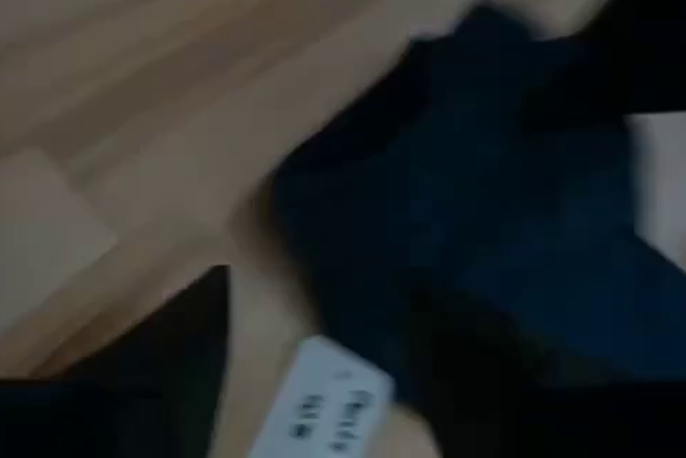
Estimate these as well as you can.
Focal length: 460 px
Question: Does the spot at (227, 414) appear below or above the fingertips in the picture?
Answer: below

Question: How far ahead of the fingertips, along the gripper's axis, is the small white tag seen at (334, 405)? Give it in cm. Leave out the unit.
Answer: 3.0

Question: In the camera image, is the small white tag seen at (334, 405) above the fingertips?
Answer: no

